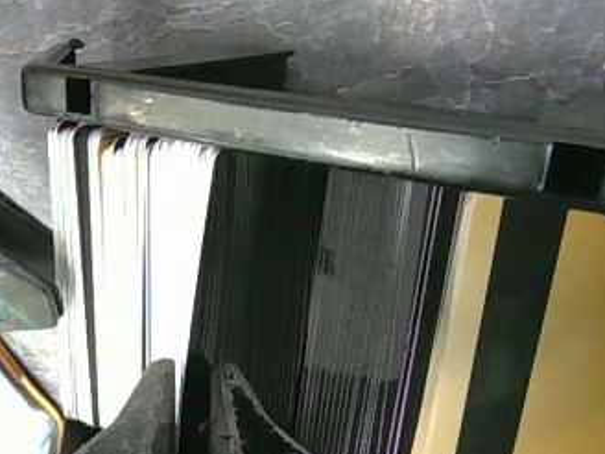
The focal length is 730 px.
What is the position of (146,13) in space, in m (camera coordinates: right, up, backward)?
(-0.048, 0.065, -0.222)

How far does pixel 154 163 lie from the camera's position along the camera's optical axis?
0.508 feet

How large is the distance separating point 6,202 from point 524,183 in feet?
0.46

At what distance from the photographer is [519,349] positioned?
0.13m

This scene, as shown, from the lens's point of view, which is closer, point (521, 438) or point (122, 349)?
point (521, 438)

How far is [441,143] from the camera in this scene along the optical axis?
4.20 inches

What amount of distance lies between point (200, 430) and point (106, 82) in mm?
88

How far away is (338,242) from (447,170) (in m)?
0.06

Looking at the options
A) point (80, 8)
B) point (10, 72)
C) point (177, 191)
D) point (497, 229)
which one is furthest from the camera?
point (10, 72)

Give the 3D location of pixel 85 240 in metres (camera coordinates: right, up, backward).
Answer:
(-0.054, -0.003, -0.175)

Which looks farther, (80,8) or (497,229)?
(80,8)

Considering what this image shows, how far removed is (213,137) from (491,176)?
0.154ft

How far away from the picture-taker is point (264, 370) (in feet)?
0.56

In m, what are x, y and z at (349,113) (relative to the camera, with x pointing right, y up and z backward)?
(0.007, 0.017, -0.114)

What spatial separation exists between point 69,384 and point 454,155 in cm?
13.3

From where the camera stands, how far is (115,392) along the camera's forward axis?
0.602 ft

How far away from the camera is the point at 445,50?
185mm

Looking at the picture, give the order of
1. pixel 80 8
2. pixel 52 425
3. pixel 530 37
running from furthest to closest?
pixel 52 425
pixel 80 8
pixel 530 37

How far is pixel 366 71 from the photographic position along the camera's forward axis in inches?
7.67

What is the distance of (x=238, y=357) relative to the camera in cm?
16.6

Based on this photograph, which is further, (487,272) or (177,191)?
(177,191)

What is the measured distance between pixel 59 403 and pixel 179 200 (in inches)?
7.02

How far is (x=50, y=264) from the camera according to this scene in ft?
0.62
